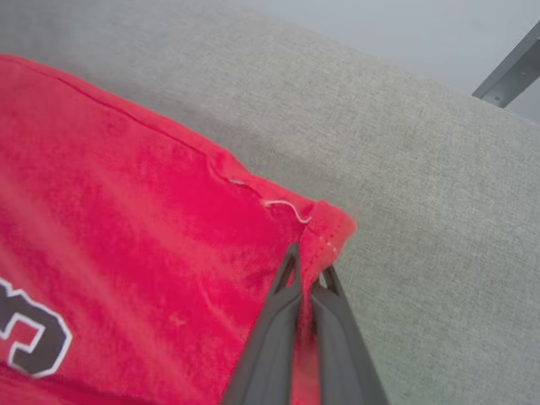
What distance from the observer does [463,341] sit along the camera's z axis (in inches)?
6.14

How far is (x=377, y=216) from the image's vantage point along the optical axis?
177 millimetres

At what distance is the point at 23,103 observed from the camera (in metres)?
0.201

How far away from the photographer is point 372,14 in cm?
35.9

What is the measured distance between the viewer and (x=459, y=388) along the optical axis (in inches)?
5.93

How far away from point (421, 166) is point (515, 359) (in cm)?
13.5

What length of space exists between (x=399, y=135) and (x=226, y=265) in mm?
149

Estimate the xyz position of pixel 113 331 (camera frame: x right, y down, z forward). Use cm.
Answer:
(-8.4, 6.9, 15.9)

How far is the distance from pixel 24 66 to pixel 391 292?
0.290 m

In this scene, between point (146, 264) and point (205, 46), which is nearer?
point (146, 264)

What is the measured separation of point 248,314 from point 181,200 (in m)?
0.078

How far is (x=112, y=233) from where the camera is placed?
0.572ft

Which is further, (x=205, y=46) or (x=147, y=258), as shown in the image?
(x=205, y=46)

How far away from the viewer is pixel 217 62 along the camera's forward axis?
217 mm

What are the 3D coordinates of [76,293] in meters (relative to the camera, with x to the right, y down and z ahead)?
(-0.107, 0.051, 0.167)

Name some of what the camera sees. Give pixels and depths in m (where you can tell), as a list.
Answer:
- metal bracket [525, 66]
- loose white thread [289, 206]
- garment [109, 196]: 0.181 m

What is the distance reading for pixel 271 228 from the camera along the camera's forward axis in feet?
0.543
